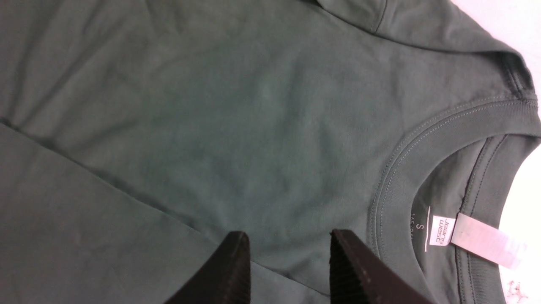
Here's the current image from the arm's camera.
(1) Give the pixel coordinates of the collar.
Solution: (405,143)
